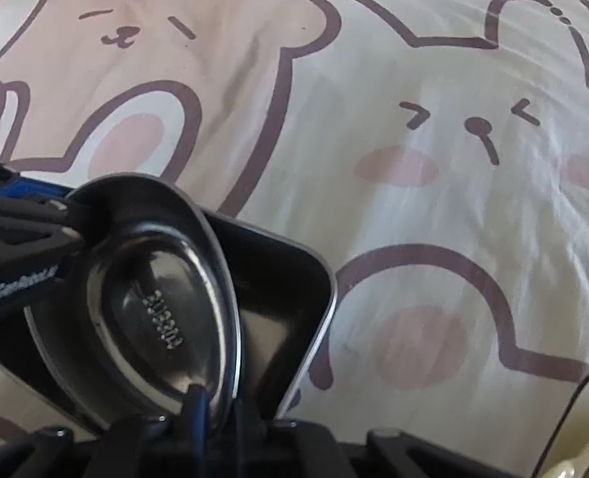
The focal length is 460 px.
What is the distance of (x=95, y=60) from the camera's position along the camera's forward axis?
1.074ft

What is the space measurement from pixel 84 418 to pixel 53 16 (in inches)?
15.40

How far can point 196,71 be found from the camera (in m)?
0.310

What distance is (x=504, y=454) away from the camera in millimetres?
189

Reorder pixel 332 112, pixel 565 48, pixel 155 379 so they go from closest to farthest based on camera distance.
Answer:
1. pixel 155 379
2. pixel 332 112
3. pixel 565 48

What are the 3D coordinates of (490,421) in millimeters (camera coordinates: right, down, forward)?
(98, 84, 197)

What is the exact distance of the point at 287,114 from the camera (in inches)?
11.28

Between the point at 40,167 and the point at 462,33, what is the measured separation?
331mm

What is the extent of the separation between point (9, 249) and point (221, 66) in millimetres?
252

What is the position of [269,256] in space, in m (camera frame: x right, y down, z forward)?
(-0.009, 0.007, 0.179)

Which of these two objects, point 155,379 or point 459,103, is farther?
point 459,103

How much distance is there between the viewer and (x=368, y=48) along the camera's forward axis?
1.041 ft

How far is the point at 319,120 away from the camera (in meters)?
0.283

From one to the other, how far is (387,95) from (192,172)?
13.6 centimetres

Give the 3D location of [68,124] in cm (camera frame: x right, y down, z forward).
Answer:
(-15.7, -8.6, 29.5)

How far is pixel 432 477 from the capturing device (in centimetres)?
7.4

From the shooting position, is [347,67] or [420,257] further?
[347,67]

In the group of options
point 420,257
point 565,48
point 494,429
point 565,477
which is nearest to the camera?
point 565,477

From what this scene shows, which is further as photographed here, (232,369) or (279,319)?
(279,319)

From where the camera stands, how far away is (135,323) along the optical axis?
17.8 centimetres

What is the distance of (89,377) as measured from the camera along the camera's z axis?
16.9 cm

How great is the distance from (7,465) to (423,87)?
12.12 inches

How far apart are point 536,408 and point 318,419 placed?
0.112 m
